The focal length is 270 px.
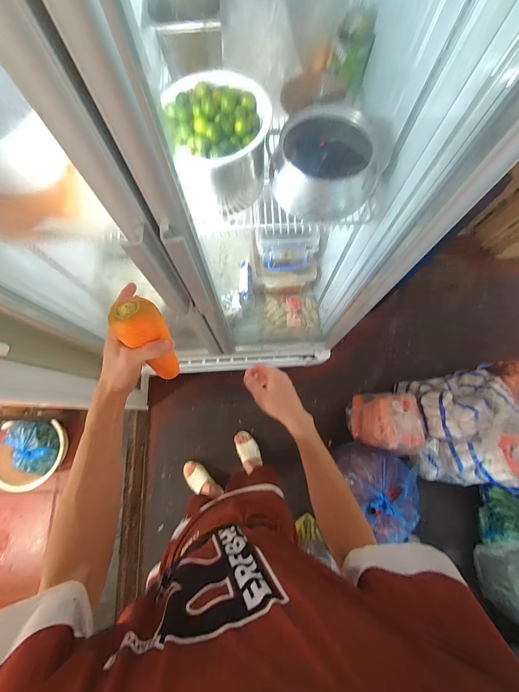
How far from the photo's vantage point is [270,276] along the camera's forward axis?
104.9cm

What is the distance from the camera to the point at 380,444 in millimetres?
1276

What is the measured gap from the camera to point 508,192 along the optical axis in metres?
1.58

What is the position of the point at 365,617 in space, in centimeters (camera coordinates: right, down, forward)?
(9.6, 24.8, 24.6)

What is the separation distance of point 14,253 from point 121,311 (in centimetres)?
53.7

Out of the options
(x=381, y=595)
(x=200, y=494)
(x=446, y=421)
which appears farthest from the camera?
(x=200, y=494)

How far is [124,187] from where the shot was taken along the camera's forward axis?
12.56 inches

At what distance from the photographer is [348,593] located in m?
0.28

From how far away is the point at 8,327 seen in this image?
700 millimetres

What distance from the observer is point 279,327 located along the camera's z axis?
111.4 cm

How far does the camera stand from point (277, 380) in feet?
1.67

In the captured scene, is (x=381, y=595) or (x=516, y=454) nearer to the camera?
(x=381, y=595)

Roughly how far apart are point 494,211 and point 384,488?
5.971 feet

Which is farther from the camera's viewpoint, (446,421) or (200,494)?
(200,494)

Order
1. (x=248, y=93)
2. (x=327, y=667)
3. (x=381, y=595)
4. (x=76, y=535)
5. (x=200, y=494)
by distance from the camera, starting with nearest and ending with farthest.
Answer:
(x=327, y=667), (x=381, y=595), (x=76, y=535), (x=248, y=93), (x=200, y=494)

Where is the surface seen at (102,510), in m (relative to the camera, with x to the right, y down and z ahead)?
(-0.209, 0.218, 0.358)

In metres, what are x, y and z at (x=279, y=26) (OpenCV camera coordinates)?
(0.039, -0.625, 0.527)

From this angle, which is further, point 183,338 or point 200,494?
point 200,494

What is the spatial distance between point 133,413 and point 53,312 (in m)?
0.83

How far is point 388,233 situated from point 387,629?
57.4 centimetres

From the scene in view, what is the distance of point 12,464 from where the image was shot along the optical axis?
128.7cm

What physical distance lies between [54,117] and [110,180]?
0.225 ft

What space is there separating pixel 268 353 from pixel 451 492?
1282mm
